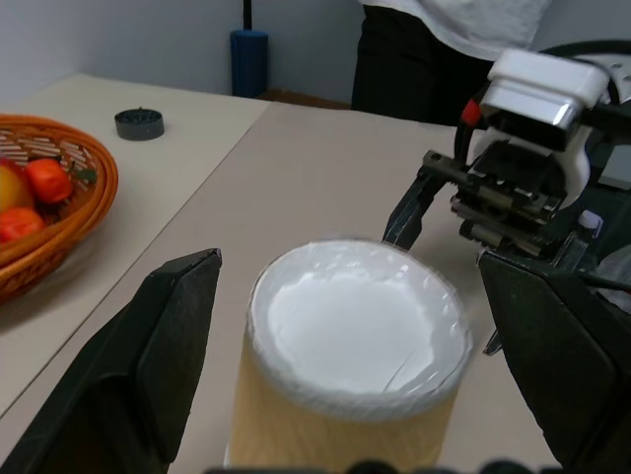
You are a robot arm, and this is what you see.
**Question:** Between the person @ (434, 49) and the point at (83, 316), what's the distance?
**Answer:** They're about 72.2 centimetres apart.

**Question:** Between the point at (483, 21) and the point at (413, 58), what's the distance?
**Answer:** They're about 14.3 centimetres apart.

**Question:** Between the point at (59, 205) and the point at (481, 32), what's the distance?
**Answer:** They're about 74.9 centimetres apart.

